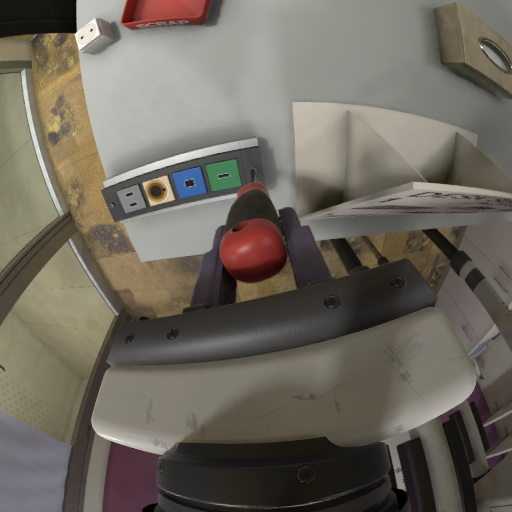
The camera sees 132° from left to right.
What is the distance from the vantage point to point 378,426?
29 millimetres

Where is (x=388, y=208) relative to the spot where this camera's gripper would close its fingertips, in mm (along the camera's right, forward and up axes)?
(127, 34, 27)

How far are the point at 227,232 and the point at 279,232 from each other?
2.6 cm

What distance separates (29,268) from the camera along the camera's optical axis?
0.721 meters

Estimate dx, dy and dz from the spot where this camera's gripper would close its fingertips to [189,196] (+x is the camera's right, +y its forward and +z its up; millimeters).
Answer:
(-93, 138, 63)

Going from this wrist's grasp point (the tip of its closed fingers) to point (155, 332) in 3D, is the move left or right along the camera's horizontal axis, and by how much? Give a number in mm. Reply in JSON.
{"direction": "left", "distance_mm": 36}

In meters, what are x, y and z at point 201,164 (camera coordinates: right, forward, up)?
(-0.071, 0.266, 0.119)

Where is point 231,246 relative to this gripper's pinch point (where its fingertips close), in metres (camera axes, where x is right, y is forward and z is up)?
(-0.012, -0.052, -0.015)

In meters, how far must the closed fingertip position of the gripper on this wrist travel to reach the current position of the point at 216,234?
0.029

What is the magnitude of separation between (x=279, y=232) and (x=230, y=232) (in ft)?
0.078

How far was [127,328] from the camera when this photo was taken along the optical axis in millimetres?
74

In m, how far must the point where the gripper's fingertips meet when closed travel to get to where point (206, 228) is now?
0.245

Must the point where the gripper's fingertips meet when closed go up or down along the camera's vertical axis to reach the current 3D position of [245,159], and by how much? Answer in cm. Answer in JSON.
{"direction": "up", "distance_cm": 10.4}

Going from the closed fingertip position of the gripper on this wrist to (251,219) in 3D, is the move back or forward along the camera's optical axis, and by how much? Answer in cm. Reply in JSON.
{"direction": "back", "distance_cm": 4.5}

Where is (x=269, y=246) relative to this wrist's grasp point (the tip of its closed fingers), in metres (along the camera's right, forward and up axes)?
(0.005, -0.053, -0.015)

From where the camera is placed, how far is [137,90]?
0.230 metres

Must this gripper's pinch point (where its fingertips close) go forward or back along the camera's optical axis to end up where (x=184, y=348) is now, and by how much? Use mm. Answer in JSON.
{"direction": "back", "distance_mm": 92}

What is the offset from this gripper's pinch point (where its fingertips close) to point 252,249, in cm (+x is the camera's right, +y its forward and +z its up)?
(-0.3, -5.4, -1.6)

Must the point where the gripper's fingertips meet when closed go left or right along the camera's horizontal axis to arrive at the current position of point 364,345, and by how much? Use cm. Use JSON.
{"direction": "right", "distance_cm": 2.4}

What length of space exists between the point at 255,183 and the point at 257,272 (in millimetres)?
93
